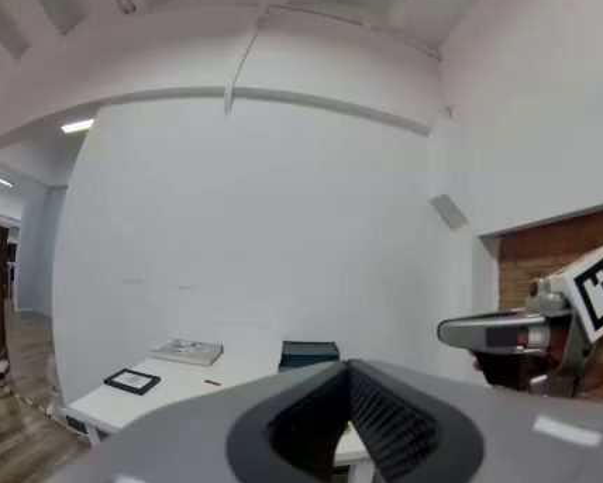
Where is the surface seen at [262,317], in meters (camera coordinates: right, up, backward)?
(-0.185, -0.346, -0.946)

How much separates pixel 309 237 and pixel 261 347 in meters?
0.57

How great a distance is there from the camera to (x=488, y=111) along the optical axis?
0.85 meters

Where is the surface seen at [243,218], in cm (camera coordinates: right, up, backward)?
(-28.2, 11.0, -103.1)

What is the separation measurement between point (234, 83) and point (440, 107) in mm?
1354

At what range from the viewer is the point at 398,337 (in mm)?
943

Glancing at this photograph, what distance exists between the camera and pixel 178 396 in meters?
0.50

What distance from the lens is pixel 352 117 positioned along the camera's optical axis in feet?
3.86

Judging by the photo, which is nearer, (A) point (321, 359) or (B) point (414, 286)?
(A) point (321, 359)

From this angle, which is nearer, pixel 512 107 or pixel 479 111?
pixel 512 107

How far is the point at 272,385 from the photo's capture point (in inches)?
3.13

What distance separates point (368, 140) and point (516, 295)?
3.898ft

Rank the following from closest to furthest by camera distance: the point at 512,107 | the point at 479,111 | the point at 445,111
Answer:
the point at 512,107 → the point at 479,111 → the point at 445,111

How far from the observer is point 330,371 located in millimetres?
91

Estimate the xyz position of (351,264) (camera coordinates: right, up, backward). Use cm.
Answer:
(24.3, -11.0, -101.2)

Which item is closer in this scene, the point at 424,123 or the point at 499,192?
the point at 499,192

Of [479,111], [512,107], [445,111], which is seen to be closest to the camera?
[512,107]

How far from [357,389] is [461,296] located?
1.19m

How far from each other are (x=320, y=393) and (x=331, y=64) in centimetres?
166.5

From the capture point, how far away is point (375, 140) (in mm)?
1156

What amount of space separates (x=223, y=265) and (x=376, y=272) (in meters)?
0.74

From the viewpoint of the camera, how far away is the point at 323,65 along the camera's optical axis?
1.17 metres

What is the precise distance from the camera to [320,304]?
0.97m
